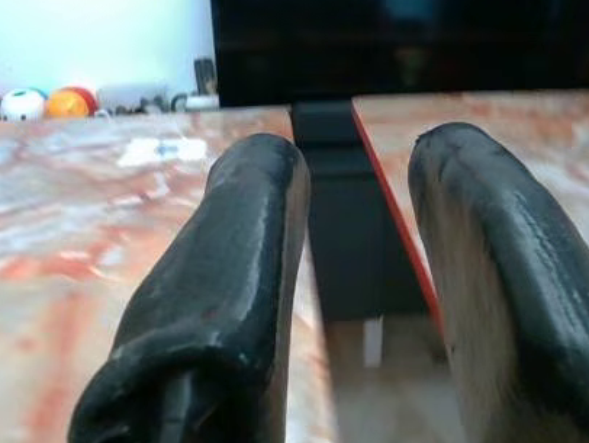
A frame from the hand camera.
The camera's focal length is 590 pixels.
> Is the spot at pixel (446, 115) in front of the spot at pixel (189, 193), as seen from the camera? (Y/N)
N
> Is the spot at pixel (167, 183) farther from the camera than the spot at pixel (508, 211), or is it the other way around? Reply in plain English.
For the spot at pixel (167, 183) versus the spot at pixel (508, 211), the deeper object is the spot at pixel (167, 183).
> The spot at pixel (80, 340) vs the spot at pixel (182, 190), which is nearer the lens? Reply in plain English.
Measured from the camera, the closer of the spot at pixel (80, 340) and the spot at pixel (182, 190) is the spot at pixel (80, 340).
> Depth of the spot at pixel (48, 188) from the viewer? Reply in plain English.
The camera sees the spot at pixel (48, 188) at a depth of 637 millimetres.
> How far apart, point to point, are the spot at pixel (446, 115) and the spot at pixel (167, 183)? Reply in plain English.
Going straight from the spot at pixel (446, 115) to the spot at pixel (167, 183) covers 417 millimetres.
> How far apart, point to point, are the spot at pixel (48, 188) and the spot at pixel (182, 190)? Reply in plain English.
Measured in 3D, the distance from the spot at pixel (48, 188) to the spot at pixel (182, 190) is 147 millimetres.
